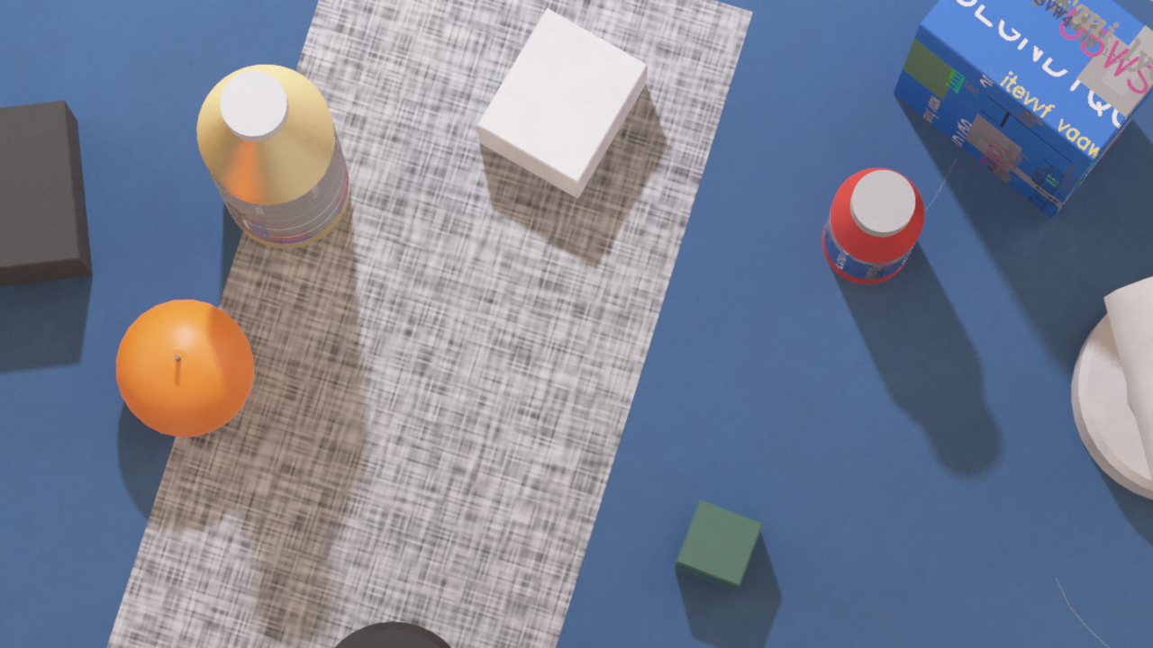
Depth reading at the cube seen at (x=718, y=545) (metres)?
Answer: 1.86
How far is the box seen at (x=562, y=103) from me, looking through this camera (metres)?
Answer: 1.88
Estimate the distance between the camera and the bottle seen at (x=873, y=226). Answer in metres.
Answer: 1.80
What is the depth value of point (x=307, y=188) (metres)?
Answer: 1.79
